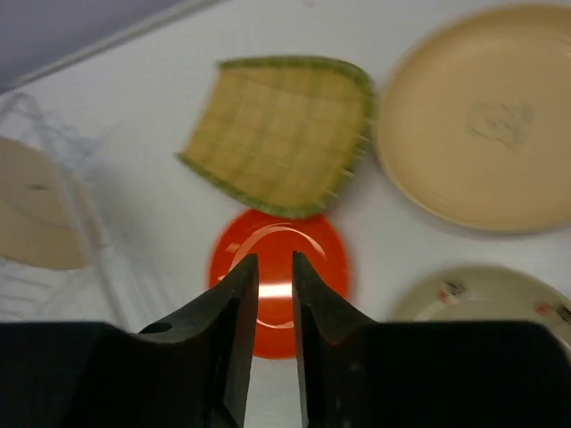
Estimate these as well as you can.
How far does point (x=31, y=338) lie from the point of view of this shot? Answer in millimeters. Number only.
34

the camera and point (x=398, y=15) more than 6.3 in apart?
Yes.

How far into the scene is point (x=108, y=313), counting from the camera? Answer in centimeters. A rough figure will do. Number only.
42

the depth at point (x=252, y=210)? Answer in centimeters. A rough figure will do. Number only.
36

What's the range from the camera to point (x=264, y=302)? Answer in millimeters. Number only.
339

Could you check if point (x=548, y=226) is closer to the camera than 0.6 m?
Yes.

